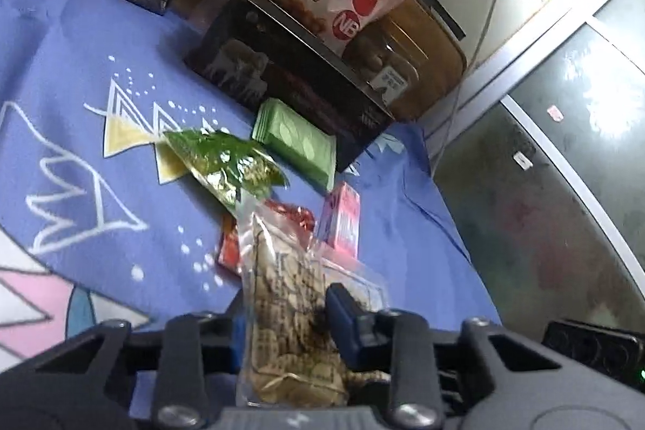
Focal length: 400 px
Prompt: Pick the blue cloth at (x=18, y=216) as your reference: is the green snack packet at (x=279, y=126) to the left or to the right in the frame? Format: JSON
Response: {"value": "right"}

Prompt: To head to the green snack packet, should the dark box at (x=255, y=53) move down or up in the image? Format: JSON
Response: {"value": "down"}

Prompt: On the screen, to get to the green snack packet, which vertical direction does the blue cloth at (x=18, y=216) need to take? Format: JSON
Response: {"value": "up"}

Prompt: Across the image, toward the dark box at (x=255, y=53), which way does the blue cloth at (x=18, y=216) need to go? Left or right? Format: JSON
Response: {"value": "right"}

